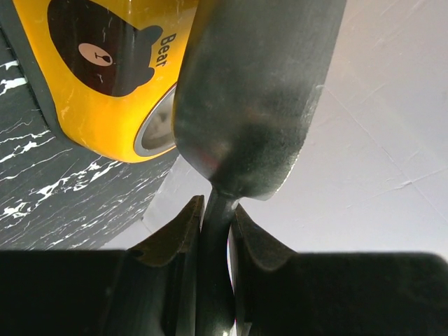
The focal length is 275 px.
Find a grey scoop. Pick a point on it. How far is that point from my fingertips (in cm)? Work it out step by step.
Where the fingertips would meet: at (215, 203), depth ~ 14.9 cm
Grey scoop: at (252, 91), depth ~ 8.6 cm
Forward = object depth - fingertip depth = 8.6 - 14.9 = -6.3 cm
Right of the fingertips ~ 1.3 cm
Down from the fingertips ~ -4.3 cm
Distance = sqrt(forward**2 + right**2 + down**2) = sqrt((-6.3)**2 + 1.3**2 + (-4.3)**2) = 7.7 cm
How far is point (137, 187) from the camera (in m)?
0.519
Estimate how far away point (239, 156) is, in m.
0.095
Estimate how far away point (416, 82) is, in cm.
23.5
